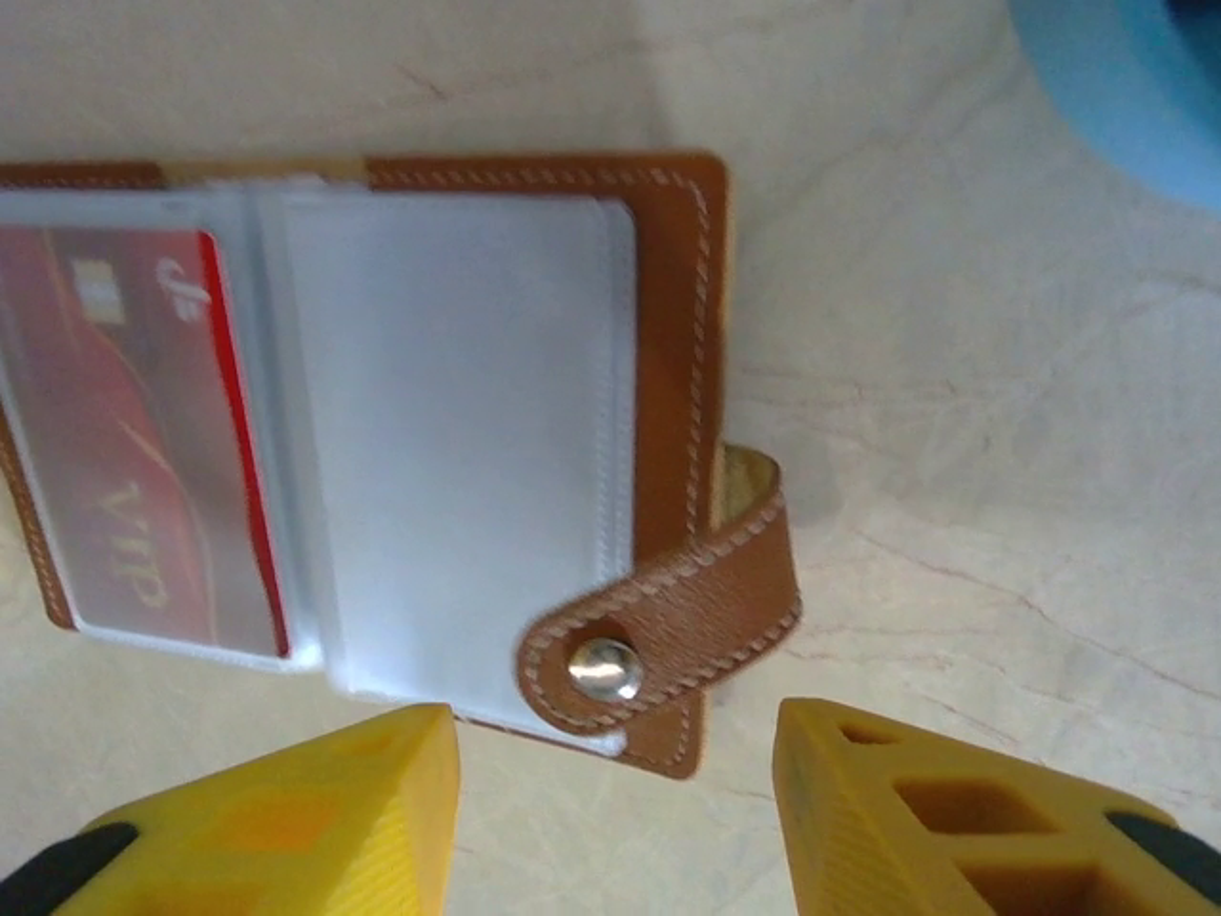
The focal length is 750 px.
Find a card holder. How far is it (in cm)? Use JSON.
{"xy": [689, 592], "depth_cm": 10.3}
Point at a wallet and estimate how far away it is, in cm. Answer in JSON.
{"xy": [371, 420], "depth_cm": 12.7}
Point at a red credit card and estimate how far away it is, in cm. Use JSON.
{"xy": [117, 338], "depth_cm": 13.4}
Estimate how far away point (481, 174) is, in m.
0.110
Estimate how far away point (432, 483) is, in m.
0.127
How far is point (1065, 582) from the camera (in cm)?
11.5
